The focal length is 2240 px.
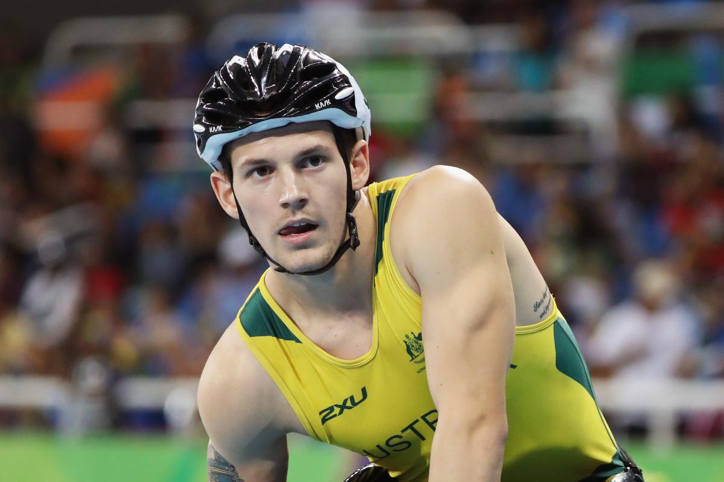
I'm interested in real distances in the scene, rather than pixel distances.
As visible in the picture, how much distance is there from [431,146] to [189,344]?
3.37m

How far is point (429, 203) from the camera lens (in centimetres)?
648

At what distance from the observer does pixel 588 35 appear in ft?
70.8

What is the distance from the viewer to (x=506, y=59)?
22266 mm

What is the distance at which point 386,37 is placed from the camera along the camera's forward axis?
22.9 m

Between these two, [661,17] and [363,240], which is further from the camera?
[661,17]

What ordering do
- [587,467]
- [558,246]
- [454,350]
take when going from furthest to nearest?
[558,246], [587,467], [454,350]

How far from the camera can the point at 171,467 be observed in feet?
43.3

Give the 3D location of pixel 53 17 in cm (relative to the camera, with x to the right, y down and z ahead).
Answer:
(-415, -301, 3020)

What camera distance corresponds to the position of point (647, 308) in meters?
16.2

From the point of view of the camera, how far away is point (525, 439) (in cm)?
718

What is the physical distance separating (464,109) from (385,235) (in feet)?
44.3

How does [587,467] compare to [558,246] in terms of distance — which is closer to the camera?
[587,467]

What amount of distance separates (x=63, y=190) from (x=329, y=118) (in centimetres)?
1622

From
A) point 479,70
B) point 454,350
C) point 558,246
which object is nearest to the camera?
point 454,350

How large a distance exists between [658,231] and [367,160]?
465 inches

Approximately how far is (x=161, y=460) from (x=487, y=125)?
8.48 metres

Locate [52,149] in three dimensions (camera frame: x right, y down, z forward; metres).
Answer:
(-3.23, -0.95, 23.41)

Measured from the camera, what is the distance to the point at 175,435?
15.7m

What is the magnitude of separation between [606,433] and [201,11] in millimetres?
22368

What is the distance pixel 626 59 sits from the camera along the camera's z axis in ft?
68.3

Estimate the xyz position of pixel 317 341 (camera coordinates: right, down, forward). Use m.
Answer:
(-0.14, 0.32, 7.02)
